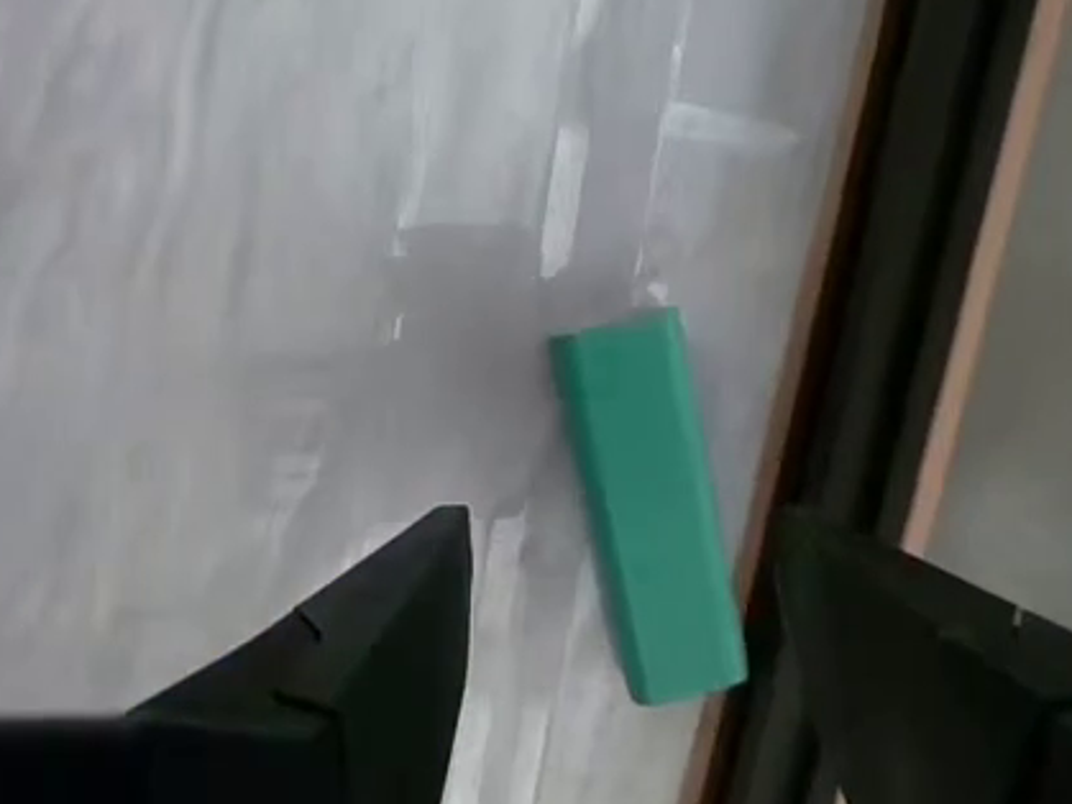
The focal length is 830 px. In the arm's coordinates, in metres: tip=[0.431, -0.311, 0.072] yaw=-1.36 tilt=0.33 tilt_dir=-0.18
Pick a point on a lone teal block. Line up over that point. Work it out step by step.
Lone teal block: at (651, 505)
Going straight down, the gripper lands at: (541, 479)
Gap right in the image ≈ 0.020 m
Gap up in the image ≈ -0.003 m
Image right, in the arm's axes = (cos(yaw), sin(yaw)) = (cos(-1.36), sin(-1.36)) = (0.209, -0.978)
Image up, in the arm's axes = (-sin(yaw), cos(yaw)) = (0.978, 0.209)
Move = gap right * image right + gap up * image up = 0.020 * (0.209, -0.978) + (-0.003) * (0.978, 0.209) = (0.001, -0.020) m
Target = tip + move = (0.431, -0.311) + (0.001, -0.020) = (0.432, -0.331) m
Length of the move = sqrt(0.001^2 + (-0.020)^2) = 0.02002 m
Lined up already (within 0.02 m)? 0.02002 >= 0.02, so no
